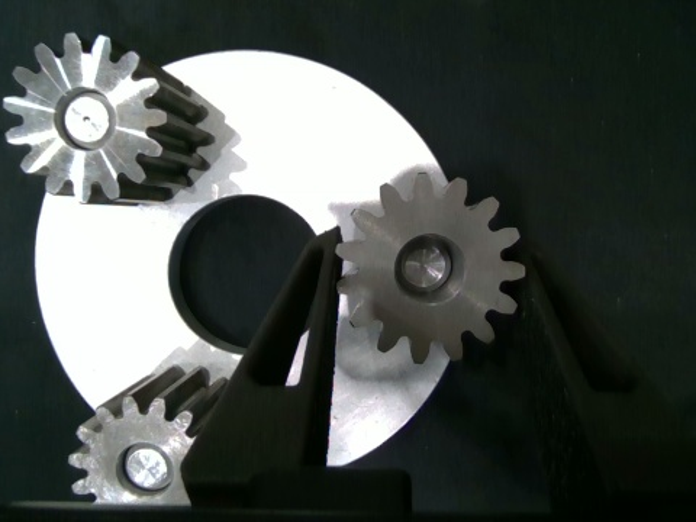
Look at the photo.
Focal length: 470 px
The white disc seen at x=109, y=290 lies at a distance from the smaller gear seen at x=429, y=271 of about 10 cm.
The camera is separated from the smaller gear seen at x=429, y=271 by 12 cm.
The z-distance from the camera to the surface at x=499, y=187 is 15 cm.
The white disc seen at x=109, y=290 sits 15 cm from the camera.
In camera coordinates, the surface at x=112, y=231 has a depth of 15 cm.
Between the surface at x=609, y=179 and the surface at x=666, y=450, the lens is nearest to the surface at x=666, y=450.
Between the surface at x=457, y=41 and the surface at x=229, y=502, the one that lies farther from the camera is the surface at x=457, y=41.
